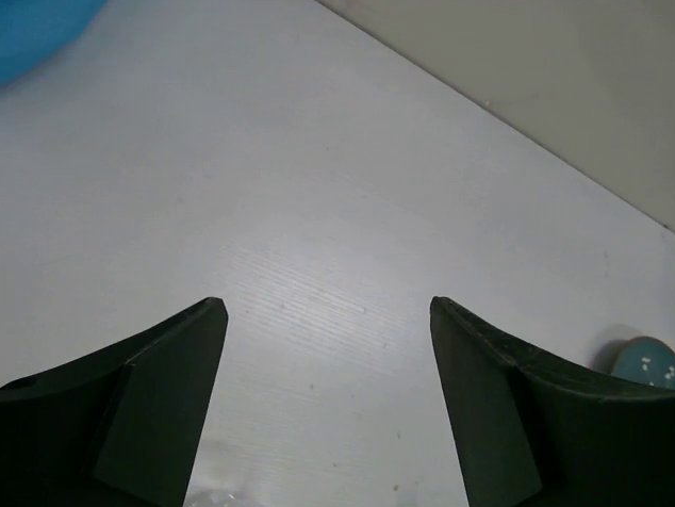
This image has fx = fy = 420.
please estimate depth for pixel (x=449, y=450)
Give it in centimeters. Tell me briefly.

The depth of pixel (x=449, y=450) is 43.3 cm.

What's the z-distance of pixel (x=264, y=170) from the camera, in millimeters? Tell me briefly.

Pixel (x=264, y=170) has a depth from the camera of 411 mm.

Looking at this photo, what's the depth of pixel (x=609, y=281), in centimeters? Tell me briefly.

Looking through the camera, pixel (x=609, y=281) is about 61.7 cm away.

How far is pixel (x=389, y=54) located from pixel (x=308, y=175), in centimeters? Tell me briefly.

The distance of pixel (x=389, y=54) from pixel (x=308, y=175) is about 21.2 cm.

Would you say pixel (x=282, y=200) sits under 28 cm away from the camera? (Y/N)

N.

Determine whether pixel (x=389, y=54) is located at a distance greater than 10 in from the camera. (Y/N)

Y.

